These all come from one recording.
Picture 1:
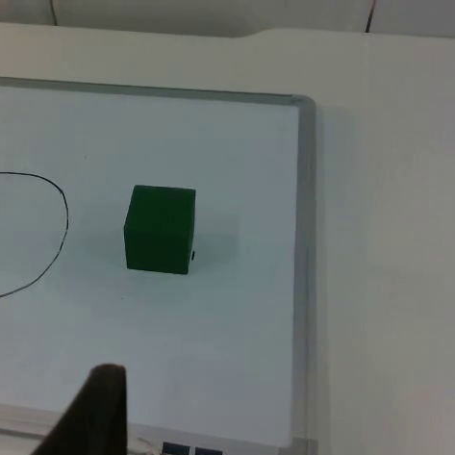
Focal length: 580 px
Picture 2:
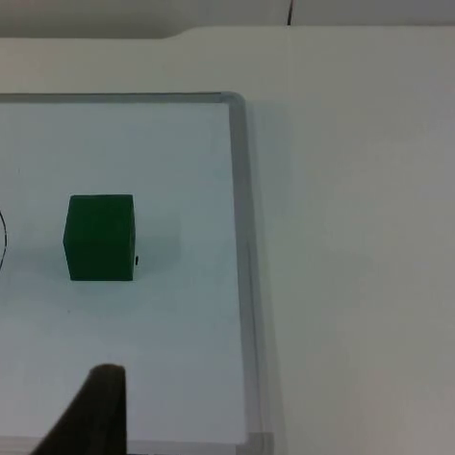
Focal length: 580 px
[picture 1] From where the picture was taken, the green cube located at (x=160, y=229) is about 43 cm away.
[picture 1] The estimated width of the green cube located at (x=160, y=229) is 5 cm.
